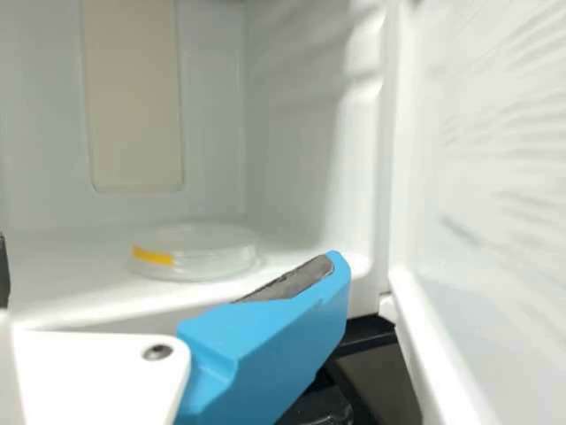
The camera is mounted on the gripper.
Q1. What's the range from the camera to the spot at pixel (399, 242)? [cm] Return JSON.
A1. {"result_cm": 28.5}

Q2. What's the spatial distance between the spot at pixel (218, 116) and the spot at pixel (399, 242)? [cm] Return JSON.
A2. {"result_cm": 32.2}

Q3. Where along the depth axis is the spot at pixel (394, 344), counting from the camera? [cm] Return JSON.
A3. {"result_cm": 29.3}

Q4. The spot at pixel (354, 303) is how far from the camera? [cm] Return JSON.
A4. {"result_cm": 29.1}

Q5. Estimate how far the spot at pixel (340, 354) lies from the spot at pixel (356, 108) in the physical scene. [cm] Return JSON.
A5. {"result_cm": 17.5}

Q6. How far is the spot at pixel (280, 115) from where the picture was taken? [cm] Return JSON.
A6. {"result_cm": 41.6}

